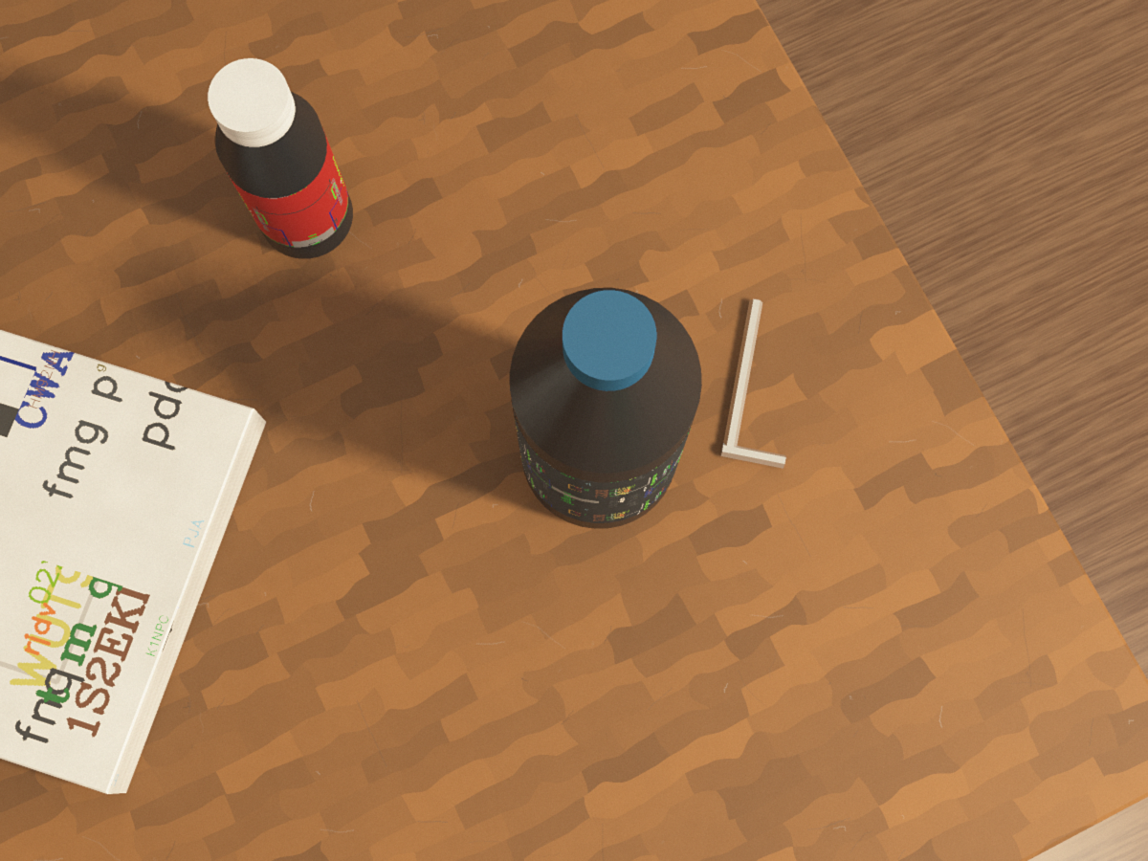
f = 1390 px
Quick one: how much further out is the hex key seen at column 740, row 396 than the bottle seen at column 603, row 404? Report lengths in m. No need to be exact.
Something like 0.15 metres.
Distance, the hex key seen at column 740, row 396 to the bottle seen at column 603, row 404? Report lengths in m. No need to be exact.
Best guess: 0.16 metres.
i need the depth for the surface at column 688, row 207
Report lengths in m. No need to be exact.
It's 0.63 metres away.
